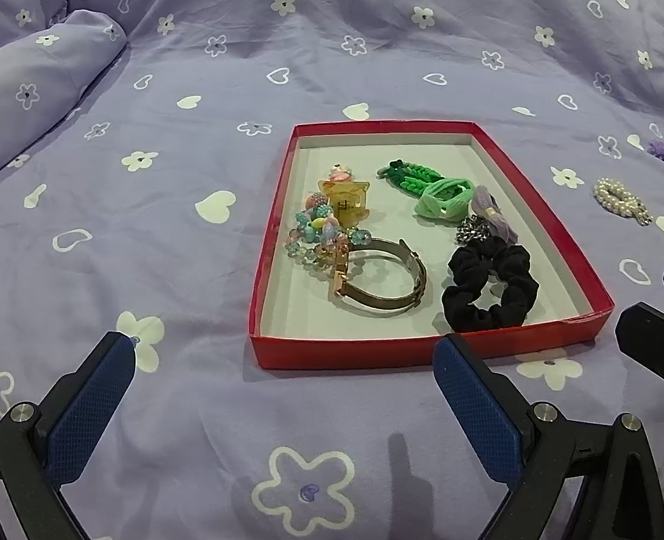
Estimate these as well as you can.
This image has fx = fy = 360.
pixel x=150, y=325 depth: 20.7 cm
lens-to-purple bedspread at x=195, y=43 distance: 51.3 cm
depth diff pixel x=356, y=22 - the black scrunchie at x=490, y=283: 28.3 cm
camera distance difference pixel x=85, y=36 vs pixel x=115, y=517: 31.8 cm
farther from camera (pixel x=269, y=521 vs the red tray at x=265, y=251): the red tray at x=265, y=251
